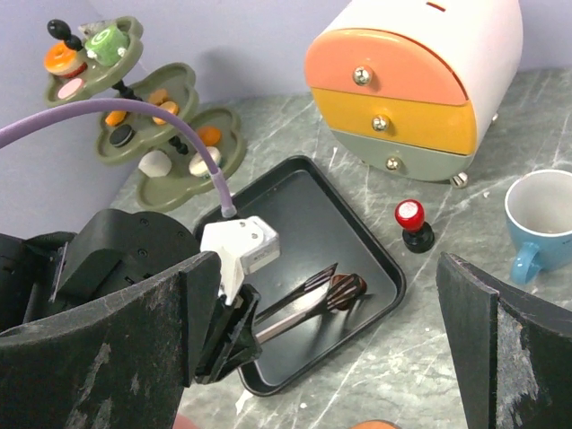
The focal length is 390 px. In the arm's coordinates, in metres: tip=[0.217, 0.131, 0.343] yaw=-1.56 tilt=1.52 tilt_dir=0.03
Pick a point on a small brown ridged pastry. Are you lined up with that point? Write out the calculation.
Small brown ridged pastry: at (338, 280)
Where the gripper would land if lowered straight down: (443, 415)
Gap right in the image ≈ -0.108 m
Gap up in the image ≈ 0.160 m
Image right, in the arm's axes = (cos(yaw), sin(yaw)) = (cos(-1.56), sin(-1.56)) = (0.011, -1.000)
Image up, in the arm's axes = (-sin(yaw), cos(yaw)) = (1.000, 0.011)
Move = gap right × image right + gap up × image up = -0.108 × (0.011, -1.000) + 0.160 × (1.000, 0.011) = (0.159, 0.110) m
Goal = tip + move = (0.217, 0.131) + (0.159, 0.110) = (0.376, 0.241) m
Length of the move = √(0.159² + 0.110²) = 0.193 m
Lined up (within 0.02 m)? 0.193 ≥ 0.02, so no
